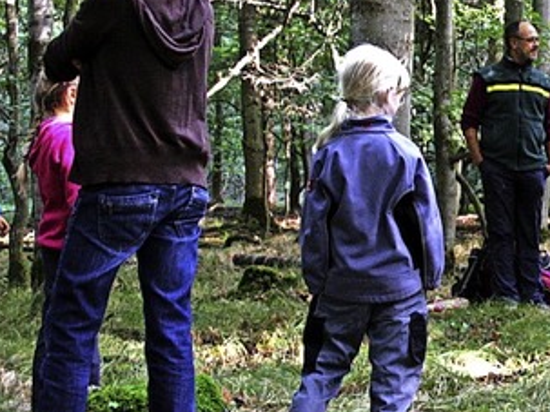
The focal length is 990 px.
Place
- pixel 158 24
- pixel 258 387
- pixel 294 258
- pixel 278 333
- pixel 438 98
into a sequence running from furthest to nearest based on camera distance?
pixel 294 258 > pixel 438 98 > pixel 278 333 > pixel 258 387 > pixel 158 24

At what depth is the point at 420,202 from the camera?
3638 millimetres

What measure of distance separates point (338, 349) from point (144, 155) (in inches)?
44.1

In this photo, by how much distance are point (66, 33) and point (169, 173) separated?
54 centimetres

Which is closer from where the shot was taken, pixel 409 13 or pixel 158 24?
pixel 158 24

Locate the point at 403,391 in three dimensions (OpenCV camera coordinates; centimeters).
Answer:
(47, 68, 365)

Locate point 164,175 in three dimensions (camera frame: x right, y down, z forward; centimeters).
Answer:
(-35, -10, 314)

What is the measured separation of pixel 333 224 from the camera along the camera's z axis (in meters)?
3.67

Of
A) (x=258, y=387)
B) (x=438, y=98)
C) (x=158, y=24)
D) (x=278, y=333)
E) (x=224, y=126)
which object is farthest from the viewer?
(x=224, y=126)

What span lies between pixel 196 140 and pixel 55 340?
0.78 m

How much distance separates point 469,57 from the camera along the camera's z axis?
20123 millimetres

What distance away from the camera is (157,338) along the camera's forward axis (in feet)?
10.7

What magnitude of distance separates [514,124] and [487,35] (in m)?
6.83

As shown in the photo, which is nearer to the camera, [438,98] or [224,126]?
[438,98]

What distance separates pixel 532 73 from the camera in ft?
25.2

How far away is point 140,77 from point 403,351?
1.41m

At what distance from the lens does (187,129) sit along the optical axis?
3.21 metres

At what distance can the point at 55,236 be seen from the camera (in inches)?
174

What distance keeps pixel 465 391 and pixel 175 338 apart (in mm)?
2141

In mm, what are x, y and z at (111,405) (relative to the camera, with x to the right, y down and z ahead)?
(-642, 784, 3929)

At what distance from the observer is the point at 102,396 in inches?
157

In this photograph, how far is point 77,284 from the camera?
3.12 meters

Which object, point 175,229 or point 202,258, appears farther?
point 202,258
